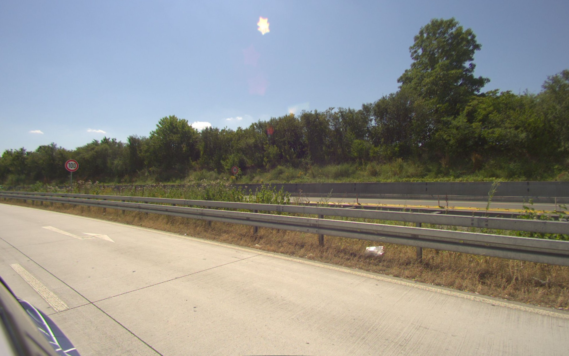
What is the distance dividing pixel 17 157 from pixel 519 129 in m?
89.0

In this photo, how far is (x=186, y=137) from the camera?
4207cm

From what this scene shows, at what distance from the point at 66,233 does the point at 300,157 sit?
877 inches

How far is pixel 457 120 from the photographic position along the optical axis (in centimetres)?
1952

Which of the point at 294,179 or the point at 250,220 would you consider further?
the point at 294,179

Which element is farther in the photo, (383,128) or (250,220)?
(383,128)

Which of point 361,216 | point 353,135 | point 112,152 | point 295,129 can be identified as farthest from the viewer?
point 112,152

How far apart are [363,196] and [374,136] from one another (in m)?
6.80

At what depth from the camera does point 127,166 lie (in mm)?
47086

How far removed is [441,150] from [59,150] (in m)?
72.2

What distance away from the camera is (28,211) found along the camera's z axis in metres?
16.4

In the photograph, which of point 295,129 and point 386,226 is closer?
point 386,226

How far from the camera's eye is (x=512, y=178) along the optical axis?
648 inches

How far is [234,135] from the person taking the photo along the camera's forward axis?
3448 centimetres

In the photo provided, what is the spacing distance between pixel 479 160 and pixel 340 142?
34.5ft

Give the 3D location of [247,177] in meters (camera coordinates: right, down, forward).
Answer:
(-3.40, 0.06, 30.48)

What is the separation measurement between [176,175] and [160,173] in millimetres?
4424

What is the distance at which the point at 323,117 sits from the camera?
27054 millimetres

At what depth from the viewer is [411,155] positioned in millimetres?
22125

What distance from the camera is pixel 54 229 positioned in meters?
9.83

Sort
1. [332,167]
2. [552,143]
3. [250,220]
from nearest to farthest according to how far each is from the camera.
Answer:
[250,220], [552,143], [332,167]

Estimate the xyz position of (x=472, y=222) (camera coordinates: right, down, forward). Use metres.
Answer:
(2.92, 0.67, 4.48)

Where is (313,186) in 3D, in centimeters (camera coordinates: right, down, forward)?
(269, 75, 2367)
